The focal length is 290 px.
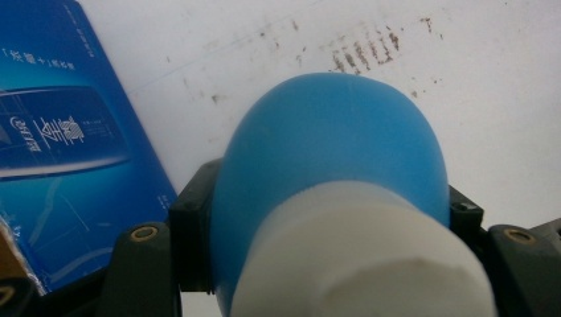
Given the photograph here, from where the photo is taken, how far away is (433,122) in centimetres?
28.5

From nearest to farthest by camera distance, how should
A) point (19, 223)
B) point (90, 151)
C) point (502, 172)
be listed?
point (19, 223), point (90, 151), point (502, 172)

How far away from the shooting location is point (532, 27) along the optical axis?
10.50 inches

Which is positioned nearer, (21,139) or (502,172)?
(21,139)

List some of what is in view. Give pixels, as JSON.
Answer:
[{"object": "white cap", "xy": [360, 263]}]

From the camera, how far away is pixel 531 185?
11.69 inches

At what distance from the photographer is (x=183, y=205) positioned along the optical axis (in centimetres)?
8.8

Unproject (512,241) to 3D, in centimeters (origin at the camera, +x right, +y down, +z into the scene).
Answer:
(6.2, 2.2, 7.6)

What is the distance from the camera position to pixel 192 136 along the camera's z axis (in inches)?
11.47

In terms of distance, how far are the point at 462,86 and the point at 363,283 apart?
0.961ft

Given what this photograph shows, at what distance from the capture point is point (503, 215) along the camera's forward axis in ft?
1.00

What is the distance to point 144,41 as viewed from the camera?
27.4 cm

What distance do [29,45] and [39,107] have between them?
0.157 ft

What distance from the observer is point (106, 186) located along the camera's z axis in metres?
0.20

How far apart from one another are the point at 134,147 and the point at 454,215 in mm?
254

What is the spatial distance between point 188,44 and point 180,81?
36 millimetres

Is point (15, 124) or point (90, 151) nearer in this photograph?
point (15, 124)

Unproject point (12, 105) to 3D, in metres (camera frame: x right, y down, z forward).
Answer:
(-0.150, -0.030, 0.159)
